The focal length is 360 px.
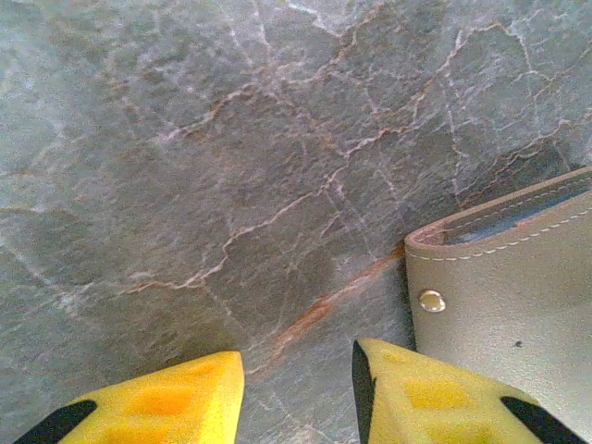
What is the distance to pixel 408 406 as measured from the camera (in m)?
0.062

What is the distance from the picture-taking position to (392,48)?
79 millimetres

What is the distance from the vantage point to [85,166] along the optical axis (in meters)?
0.068

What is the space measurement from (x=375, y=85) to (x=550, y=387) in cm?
10.6

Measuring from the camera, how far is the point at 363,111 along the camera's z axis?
8.2 cm

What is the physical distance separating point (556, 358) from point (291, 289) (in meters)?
0.083

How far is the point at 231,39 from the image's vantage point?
0.226ft

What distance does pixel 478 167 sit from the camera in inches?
3.85

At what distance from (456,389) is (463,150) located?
59 millimetres

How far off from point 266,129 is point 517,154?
0.238ft

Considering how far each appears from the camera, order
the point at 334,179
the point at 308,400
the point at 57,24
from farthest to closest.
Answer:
the point at 308,400 > the point at 334,179 > the point at 57,24

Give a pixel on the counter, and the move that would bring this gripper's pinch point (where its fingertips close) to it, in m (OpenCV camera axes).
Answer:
[231, 139], offset (-0.013, -0.052, -0.019)

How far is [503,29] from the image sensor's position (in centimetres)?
8.6

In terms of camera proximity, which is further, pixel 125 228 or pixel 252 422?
pixel 252 422

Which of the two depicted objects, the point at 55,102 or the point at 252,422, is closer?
the point at 55,102

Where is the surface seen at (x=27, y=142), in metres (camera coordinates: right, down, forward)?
(-0.047, -0.014, 0.064)

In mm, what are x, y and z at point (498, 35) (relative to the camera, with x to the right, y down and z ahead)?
(50, -45, 87)

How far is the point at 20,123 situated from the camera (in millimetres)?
63
